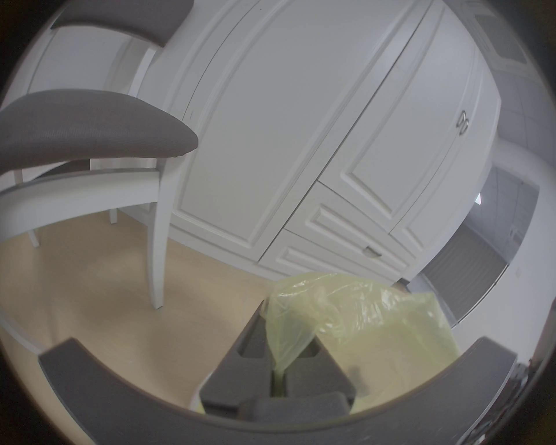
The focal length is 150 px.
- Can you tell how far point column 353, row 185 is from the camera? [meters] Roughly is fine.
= 0.42
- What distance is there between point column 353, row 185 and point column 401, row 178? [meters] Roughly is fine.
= 0.19
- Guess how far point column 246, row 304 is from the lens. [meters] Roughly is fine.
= 0.48
